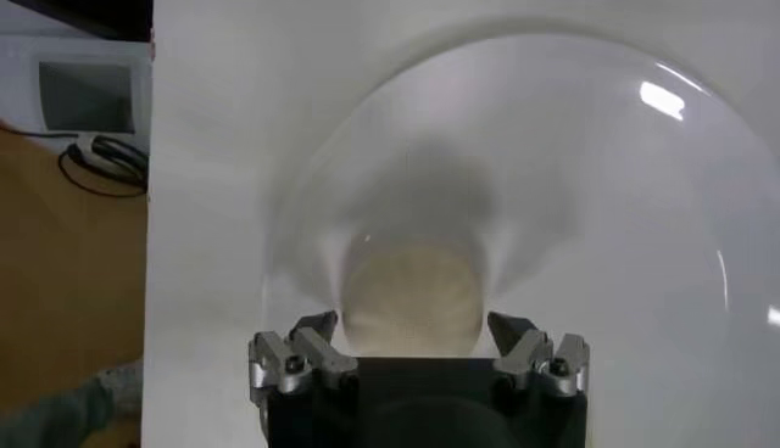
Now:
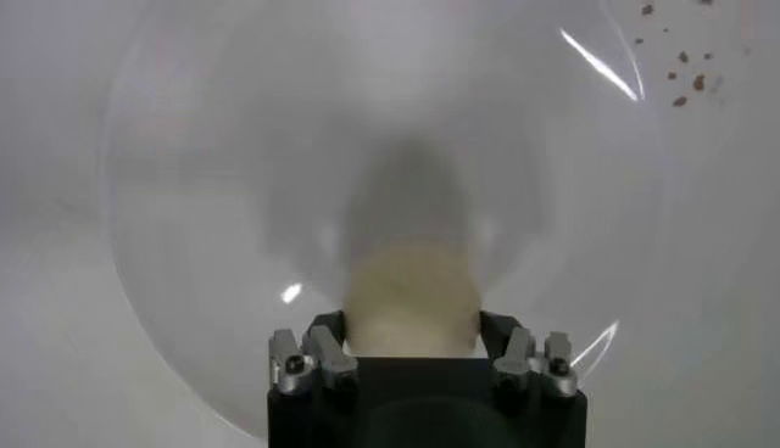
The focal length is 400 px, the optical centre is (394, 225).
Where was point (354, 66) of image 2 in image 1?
[495, 192]
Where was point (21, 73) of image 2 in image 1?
[194, 191]
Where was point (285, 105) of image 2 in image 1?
[427, 227]
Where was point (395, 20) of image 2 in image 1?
[539, 148]
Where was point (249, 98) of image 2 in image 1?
[394, 220]
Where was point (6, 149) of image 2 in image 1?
[176, 258]
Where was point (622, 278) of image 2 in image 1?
[761, 416]
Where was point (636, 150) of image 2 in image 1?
out of view
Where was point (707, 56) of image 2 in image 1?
out of view
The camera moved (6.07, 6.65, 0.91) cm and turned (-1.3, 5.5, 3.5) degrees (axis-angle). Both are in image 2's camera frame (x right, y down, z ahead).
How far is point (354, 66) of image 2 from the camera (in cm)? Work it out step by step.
In image 1: (495, 192)
Lens distortion: small
Without the rotation = (495, 192) rotated by (1.3, -5.5, -3.5) degrees = (453, 179)
Shift in y = 179 - 66 = 113 px
Pixels from centre = 179 - 225 = -46 px
Depth = (focal length · move down - pixels from centre · move ahead) / shift = (400 · 6.65 - (-46) · 0.91) / 113 = (2660 - (-41.86)) / 113 = 2701.86 / 113 = 23.9 cm
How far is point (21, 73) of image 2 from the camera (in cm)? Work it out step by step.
In image 1: (194, 191)
Lens distortion: small
Without the rotation = (194, 191) rotated by (1.3, -5.5, -3.5) degrees = (141, 194)
Shift in y = 194 - 73 = 121 px
Pixels from centre = 194 - 225 = -31 px
Depth = (focal length · move down - pixels from centre · move ahead) / shift = (400 · 6.65 - (-31) · 0.91) / 121 = (2660 - (-28.21)) / 121 = 2688.21 / 121 = 22.2 cm
